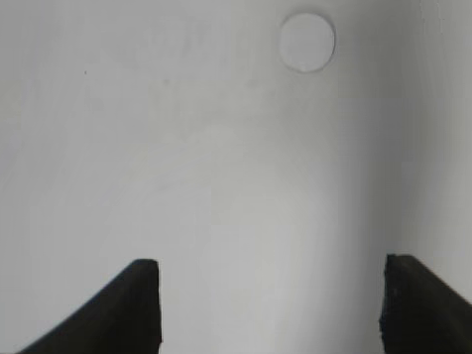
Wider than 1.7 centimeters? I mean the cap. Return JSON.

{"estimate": true}

